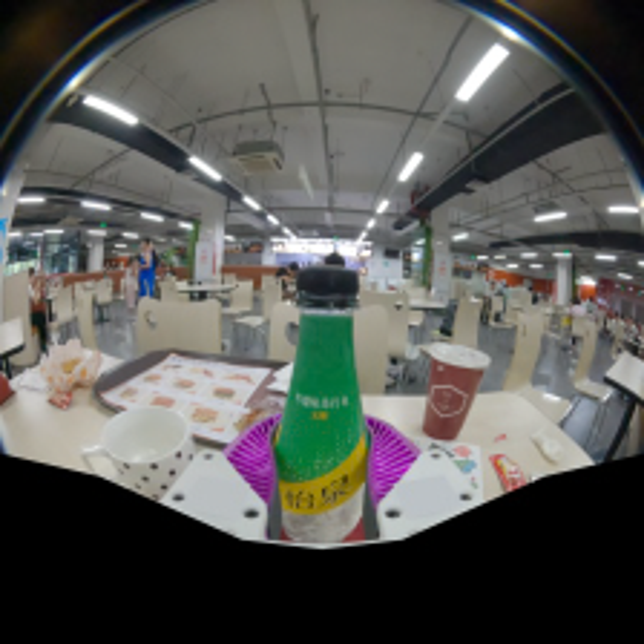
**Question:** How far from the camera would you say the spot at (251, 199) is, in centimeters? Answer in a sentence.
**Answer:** Along the camera's viewing axis, the spot at (251, 199) is 541.9 cm out.

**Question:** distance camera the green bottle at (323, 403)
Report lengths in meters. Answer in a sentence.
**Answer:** The green bottle at (323, 403) has a depth from the camera of 0.093 m.

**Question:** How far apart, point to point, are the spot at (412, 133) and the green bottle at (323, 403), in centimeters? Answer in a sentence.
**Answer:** The Euclidean distance from the spot at (412, 133) to the green bottle at (323, 403) measures 467.4 cm.

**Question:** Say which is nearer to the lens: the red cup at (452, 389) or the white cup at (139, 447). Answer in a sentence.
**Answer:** Of the red cup at (452, 389) and the white cup at (139, 447), the shallower in depth is the white cup.

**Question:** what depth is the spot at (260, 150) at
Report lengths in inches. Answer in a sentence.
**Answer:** From where the picture was taken, the spot at (260, 150) is about 129.3 in away.

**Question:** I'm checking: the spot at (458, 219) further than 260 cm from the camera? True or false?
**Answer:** true

